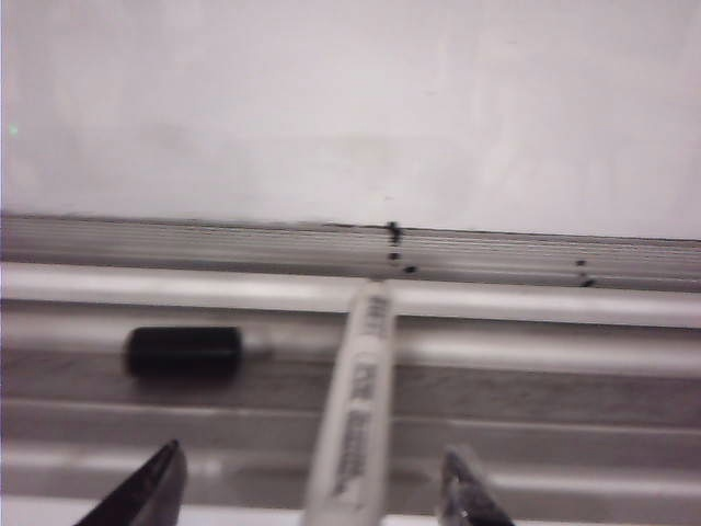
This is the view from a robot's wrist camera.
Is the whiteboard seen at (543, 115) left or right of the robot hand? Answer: right
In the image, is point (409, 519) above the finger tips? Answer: no
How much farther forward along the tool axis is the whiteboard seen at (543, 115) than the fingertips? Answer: 0.086 metres
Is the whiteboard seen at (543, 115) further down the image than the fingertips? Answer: no
